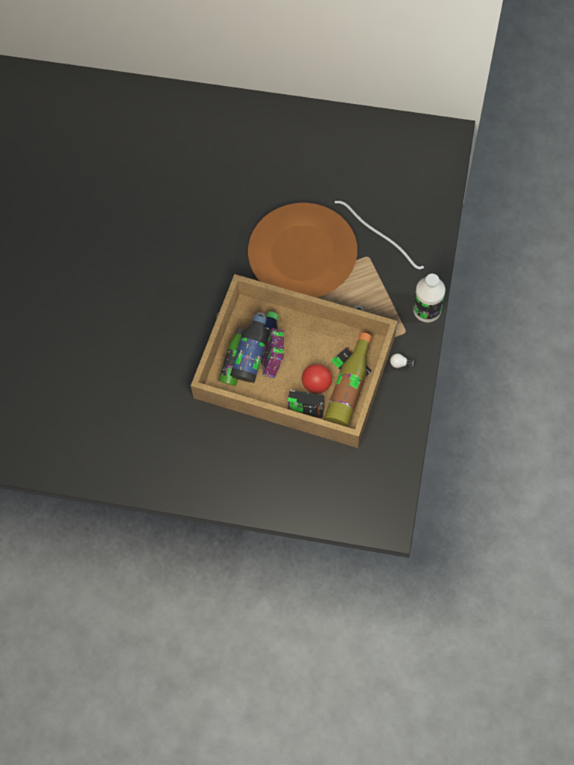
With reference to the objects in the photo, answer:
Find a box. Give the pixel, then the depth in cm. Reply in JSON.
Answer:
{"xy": [273, 352], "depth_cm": 295.8}

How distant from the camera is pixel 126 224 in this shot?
10.706 ft

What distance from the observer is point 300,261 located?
3207mm

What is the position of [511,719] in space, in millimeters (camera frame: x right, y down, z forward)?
(598, 896, 3519)

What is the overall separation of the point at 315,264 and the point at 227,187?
311mm

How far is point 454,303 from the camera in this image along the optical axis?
400.4 cm

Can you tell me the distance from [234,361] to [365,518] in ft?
1.526

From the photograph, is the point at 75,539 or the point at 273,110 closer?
the point at 273,110

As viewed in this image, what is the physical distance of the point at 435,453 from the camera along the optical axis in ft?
12.525

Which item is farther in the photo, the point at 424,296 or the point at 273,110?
the point at 273,110

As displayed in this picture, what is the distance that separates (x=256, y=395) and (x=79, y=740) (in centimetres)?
113.7

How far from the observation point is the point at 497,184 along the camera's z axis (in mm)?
4164

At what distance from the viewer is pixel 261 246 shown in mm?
3216

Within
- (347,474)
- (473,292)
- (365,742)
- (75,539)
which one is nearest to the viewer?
(347,474)

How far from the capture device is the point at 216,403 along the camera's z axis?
3.060m

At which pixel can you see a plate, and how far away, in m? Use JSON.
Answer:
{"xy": [303, 249], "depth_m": 3.219}

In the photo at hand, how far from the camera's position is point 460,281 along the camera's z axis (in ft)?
13.232

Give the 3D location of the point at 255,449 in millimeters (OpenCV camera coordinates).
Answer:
(-73, 153, 3024)

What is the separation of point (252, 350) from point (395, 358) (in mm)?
339
